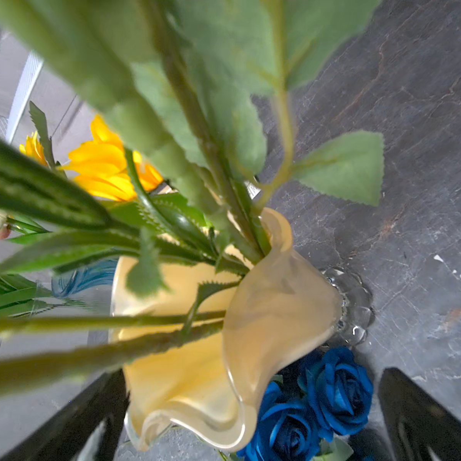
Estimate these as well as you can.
Q1. Report fingertip-to-yellow vase range.
(a) 9.3cm
(b) 2.4cm
(c) 4.7cm
(d) 1.2cm
A1. (d)

